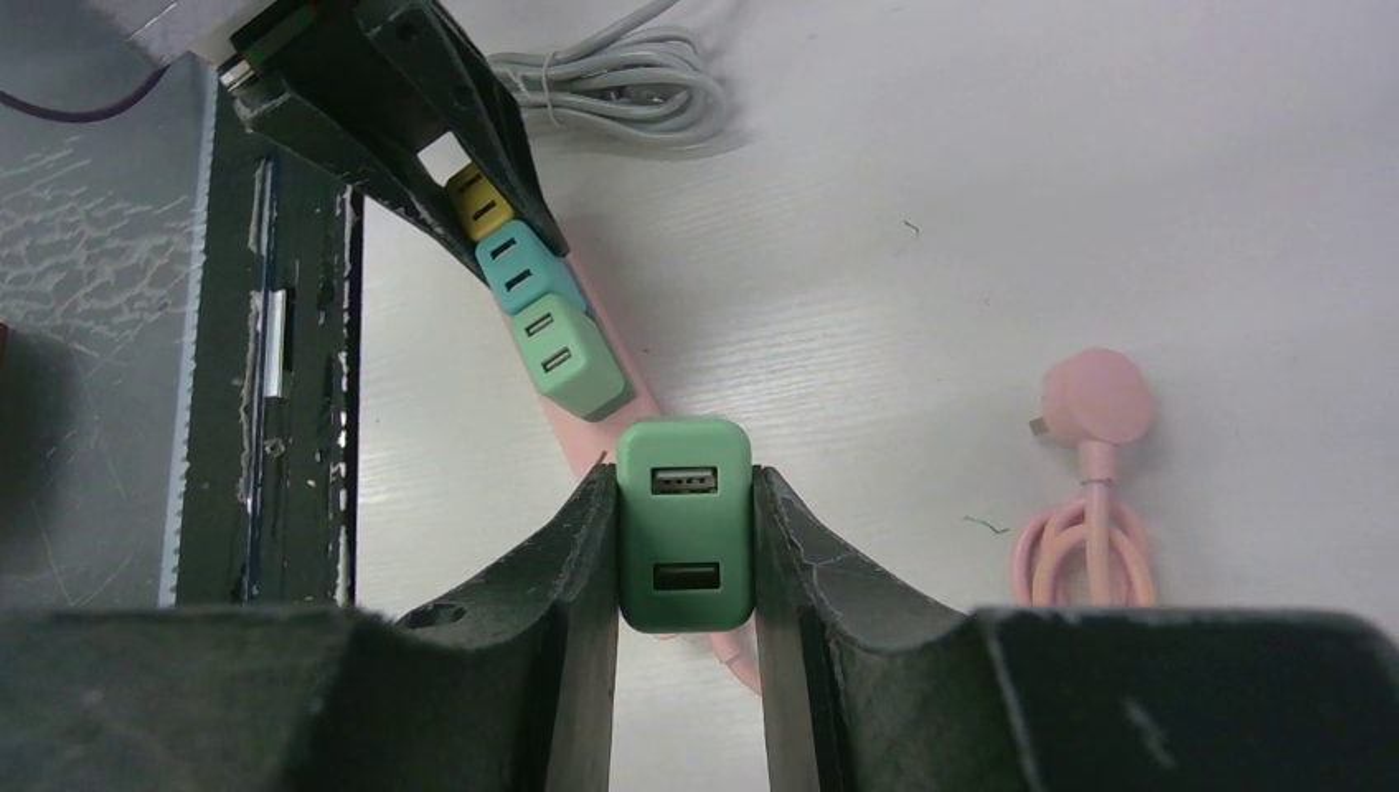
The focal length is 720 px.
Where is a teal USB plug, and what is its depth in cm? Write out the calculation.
Location: (682, 454)
Endpoints: (682, 418), (688, 630)
Size in the image = √((688 − 682)² + (630 − 418)²) = 212 px
Actual size ≈ 4.0 cm
Depth = focal length × actual size ÷ size in the image = 720 × 4.0 ÷ 212 = 13.6 cm
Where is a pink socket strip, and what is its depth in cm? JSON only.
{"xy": [584, 438], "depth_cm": 32.0}
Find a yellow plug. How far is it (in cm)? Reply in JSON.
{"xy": [482, 210], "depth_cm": 31.2}
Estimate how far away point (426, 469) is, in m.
0.372
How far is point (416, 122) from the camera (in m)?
0.302
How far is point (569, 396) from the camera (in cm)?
28.3
